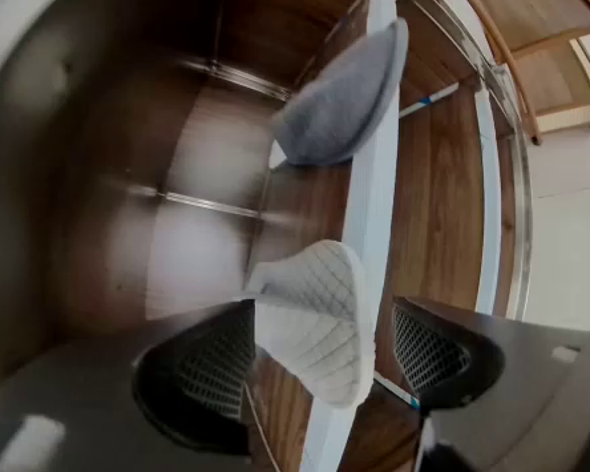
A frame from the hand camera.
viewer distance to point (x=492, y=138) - 23.1 cm
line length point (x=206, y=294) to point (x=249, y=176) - 30.4 cm
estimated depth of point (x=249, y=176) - 48.2 cm
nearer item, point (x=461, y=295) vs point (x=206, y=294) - point (x=461, y=295)
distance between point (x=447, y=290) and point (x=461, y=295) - 3.0 cm
